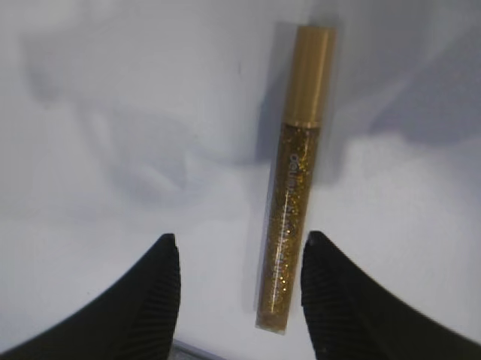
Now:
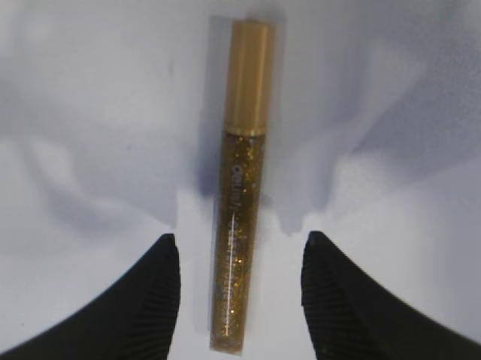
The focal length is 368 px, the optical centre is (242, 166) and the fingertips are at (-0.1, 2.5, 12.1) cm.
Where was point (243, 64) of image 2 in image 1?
[305, 64]
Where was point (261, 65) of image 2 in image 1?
[321, 65]
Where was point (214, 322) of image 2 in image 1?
[262, 299]
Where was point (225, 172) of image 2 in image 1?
[282, 160]
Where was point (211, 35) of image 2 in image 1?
[276, 39]
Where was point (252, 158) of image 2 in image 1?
[308, 148]
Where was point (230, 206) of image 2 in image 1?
[285, 191]
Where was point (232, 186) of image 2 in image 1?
[288, 173]
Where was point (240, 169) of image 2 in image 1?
[297, 157]
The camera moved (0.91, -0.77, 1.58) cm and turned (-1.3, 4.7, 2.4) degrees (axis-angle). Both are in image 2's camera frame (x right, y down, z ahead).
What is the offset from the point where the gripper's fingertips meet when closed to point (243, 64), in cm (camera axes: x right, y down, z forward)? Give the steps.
Match in image 1: (305, 64)
Lens distortion: small
Without the rotation = (305, 64) rotated by (1.3, -4.7, -2.4) degrees = (270, 54)
Disparity in x = 270 - 243 = 27 px
Pixels from centre = 270 - 242 = 28 px
Depth = (focal length * move right - pixels from centre * move ahead) / disparity = (368 * 0.91 - 28 * 1.58) / 27 = (334.88 - 44.24) / 27 = 290.64 / 27 = 10.8 cm
Right of the camera = (x - centre x) * depth / focal length = (243 - 242) * 10.8 / 368 = 0.0 cm
Down from the camera = (y - centre y) * depth / focal length = (64 - 166) * 10.8 / 368 = -3.0 cm
Offset = (right, down, depth) - fingertips = (0.0, -3.0, 10.8) - (-0.1, 2.5, 12.1) = (0.1, -5.5, -1.3) cm
If I closed now, would that point be between the fingertips? no
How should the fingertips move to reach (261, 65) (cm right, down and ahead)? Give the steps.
Match in image 1: (321, 65)
Lens distortion: small
Without the rotation = (321, 65) rotated by (1.3, -4.7, -2.4) degrees = (286, 55)
Disparity in x = 286 - 261 = 25 px
Pixels from centre = 286 - 242 = 44 px
Depth = (focal length * move right - pixels from centre * move ahead) / disparity = (368 * 0.91 - 44 * 1.58) / 25 = (334.88 - 69.52) / 25 = 265.36 / 25 = 10.6 cm
Right of the camera = (x - centre x) * depth / focal length = (261 - 242) * 10.6 / 368 = 0.5 cm
Down from the camera = (y - centre y) * depth / focal length = (65 - 166) * 10.6 / 368 = -2.9 cm
Offset = (right, down, depth) - fingertips = (0.5, -2.9, 10.6) - (-0.1, 2.5, 12.1) = (0.6, -5.4, -1.5) cm
If I closed now, would that point be between the fingertips? no
